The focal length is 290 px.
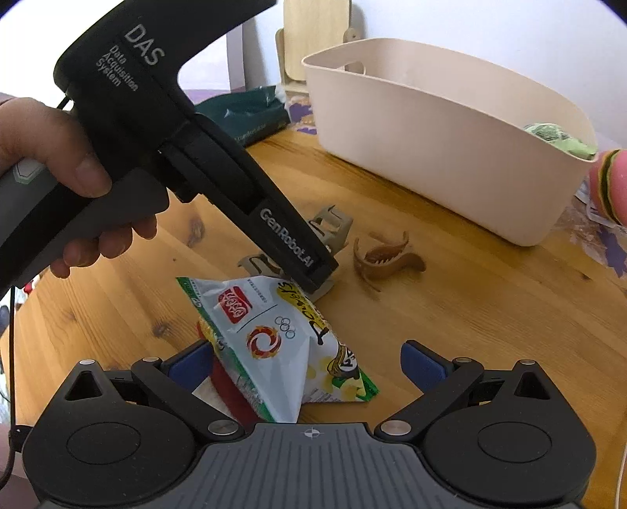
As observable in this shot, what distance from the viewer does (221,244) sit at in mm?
261

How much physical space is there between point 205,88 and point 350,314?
62.1cm

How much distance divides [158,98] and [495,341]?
243 mm

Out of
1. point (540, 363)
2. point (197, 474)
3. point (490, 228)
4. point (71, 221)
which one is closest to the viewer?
point (197, 474)

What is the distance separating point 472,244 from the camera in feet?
0.743

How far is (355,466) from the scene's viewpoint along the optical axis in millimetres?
45

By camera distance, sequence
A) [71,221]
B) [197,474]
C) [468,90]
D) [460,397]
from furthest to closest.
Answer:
[468,90] → [71,221] → [460,397] → [197,474]

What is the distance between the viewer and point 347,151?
0.285 meters

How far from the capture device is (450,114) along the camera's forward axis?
0.169 m

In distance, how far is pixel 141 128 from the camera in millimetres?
88

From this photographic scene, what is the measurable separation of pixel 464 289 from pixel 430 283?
0.094 feet

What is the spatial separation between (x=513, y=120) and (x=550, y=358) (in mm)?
286

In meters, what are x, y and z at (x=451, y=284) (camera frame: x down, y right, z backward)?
(0.013, 0.109, -0.208)

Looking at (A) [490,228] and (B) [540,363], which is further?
(A) [490,228]

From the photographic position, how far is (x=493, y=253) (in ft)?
0.715

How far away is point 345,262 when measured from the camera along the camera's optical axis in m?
0.232

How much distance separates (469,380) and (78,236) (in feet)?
0.562

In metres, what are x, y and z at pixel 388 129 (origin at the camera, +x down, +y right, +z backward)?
(-0.118, 0.066, -0.221)

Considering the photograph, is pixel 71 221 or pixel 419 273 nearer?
pixel 71 221

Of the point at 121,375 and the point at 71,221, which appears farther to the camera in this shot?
the point at 71,221

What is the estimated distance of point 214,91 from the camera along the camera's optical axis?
0.535 metres

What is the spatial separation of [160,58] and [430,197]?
0.242m

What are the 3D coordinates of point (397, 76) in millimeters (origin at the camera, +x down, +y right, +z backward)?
(-272, 122, -336)
